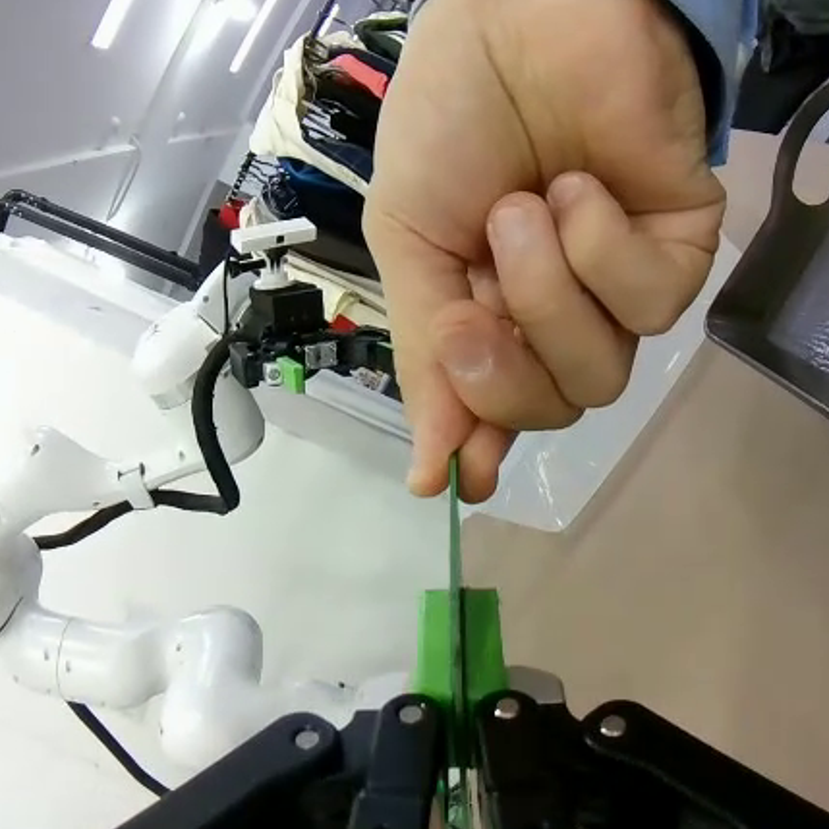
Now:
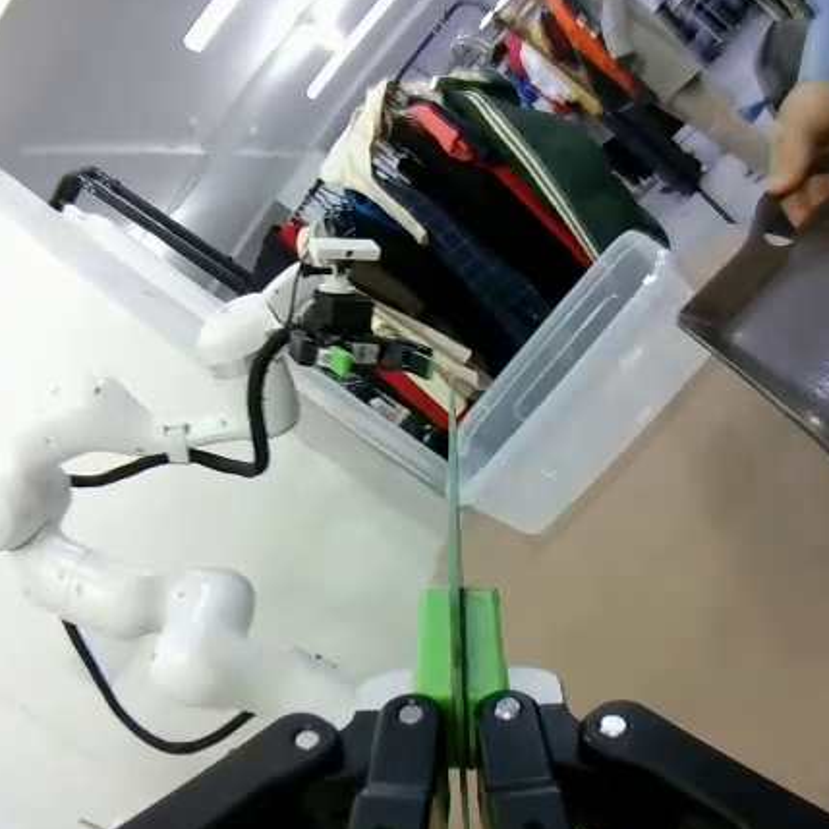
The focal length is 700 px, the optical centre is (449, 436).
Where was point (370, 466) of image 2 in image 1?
[360, 442]
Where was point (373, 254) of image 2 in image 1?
[309, 233]
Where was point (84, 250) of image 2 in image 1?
[20, 277]
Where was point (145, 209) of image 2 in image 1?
[78, 221]
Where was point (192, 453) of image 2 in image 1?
[154, 495]
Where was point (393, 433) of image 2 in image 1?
[379, 402]
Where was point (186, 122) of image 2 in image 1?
[109, 122]
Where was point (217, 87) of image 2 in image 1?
[134, 81]
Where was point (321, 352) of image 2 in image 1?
[267, 368]
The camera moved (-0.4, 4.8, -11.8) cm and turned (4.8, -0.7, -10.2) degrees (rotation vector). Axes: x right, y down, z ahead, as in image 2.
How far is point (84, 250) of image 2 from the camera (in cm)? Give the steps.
Match in image 1: (20, 277)
Lens distortion: too large to triangulate
Depth by eye ~ 187.3 cm
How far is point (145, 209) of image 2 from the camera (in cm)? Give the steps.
Match in image 1: (78, 221)
Lens distortion: too large to triangulate
Depth by eye ~ 208.9 cm
